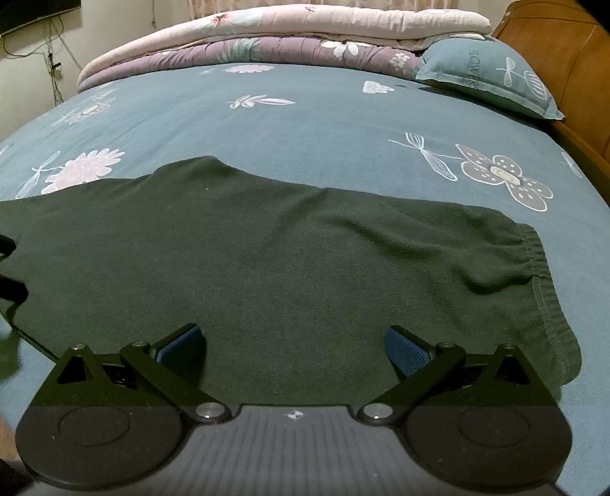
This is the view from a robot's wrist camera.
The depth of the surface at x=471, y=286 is 150 mm.
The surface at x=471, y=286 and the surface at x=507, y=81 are 723 mm apart.
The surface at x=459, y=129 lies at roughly 389 mm from the camera.
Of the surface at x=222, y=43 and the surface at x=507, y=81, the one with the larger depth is the surface at x=222, y=43.
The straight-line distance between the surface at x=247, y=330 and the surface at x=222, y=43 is 1038 mm.
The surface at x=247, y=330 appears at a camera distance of 146 mm.
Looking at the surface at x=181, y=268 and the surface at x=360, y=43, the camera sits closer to the surface at x=181, y=268.
